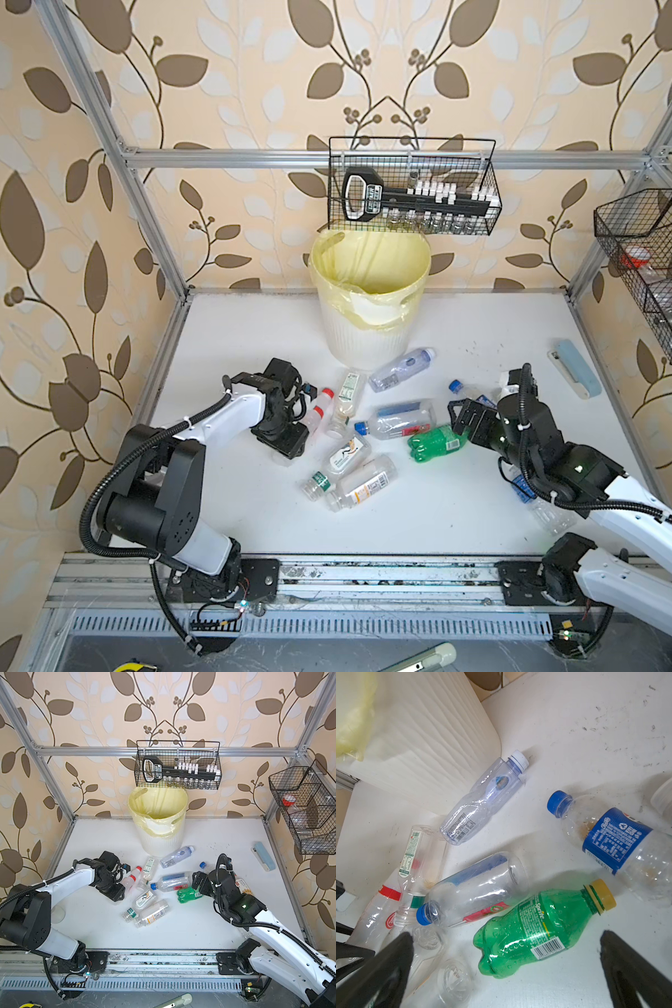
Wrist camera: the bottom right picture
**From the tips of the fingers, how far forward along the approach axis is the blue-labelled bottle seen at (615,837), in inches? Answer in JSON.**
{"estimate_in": 4.0}

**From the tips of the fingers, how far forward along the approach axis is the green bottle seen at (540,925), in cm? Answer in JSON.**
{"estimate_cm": 7.3}

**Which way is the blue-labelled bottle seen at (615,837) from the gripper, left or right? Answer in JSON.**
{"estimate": "right"}

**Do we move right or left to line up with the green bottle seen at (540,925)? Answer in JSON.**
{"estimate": "right"}

